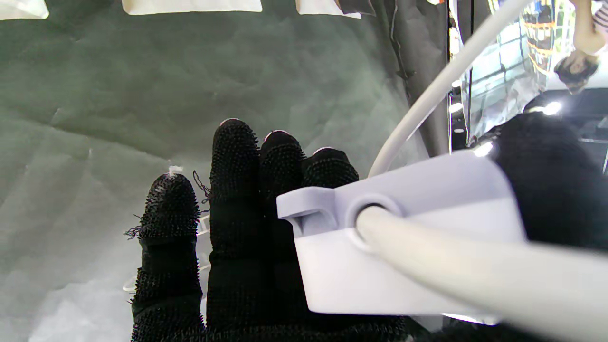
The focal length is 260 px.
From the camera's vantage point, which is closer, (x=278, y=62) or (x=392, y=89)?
(x=278, y=62)

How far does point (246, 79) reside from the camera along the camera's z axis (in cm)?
63.5

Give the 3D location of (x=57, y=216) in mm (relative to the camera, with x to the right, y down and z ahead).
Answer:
(-435, 76, 463)

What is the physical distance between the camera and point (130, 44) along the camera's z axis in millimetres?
505

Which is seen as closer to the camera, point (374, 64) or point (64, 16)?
point (64, 16)

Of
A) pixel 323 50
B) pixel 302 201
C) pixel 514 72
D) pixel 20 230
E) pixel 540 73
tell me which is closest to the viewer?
pixel 302 201

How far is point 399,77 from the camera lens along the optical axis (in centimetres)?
107.4

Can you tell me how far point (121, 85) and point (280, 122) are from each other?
0.35 meters

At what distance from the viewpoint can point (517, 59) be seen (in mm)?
2402

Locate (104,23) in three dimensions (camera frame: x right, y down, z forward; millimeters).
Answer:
(-363, -283, 481)

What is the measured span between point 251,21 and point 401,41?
0.76m

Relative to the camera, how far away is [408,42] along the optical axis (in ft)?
3.69

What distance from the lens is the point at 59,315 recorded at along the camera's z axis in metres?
0.48

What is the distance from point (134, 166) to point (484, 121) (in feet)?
8.44

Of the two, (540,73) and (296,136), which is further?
(540,73)

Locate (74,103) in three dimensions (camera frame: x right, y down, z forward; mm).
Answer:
(-402, -128, 463)

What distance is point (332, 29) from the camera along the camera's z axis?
0.81 meters

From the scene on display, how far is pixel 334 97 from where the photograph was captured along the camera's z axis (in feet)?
2.66

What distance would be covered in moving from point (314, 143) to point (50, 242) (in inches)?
24.34

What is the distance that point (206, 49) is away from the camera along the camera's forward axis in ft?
1.91

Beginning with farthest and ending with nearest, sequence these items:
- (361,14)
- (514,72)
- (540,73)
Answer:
1. (540,73)
2. (514,72)
3. (361,14)

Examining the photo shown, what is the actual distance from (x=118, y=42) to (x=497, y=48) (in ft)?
9.00

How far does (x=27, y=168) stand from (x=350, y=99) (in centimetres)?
80.3
